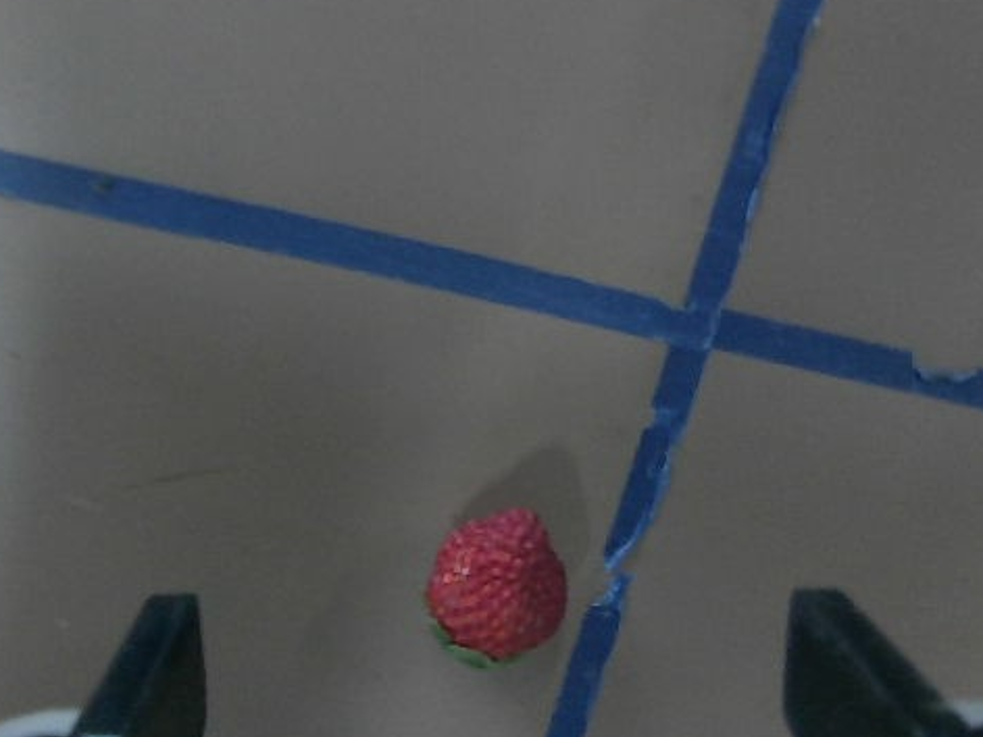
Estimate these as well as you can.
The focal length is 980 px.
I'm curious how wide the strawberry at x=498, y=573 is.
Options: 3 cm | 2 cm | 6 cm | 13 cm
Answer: 3 cm
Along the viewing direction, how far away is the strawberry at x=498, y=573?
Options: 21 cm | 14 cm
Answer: 21 cm
